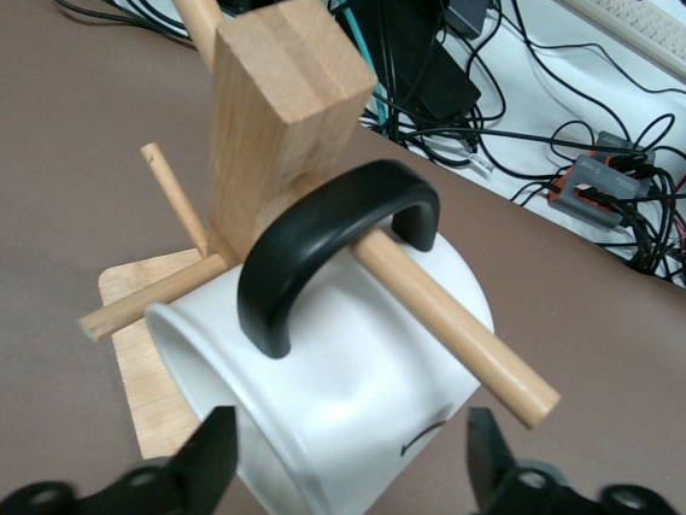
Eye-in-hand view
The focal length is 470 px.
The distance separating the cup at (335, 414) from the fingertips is 2 in.
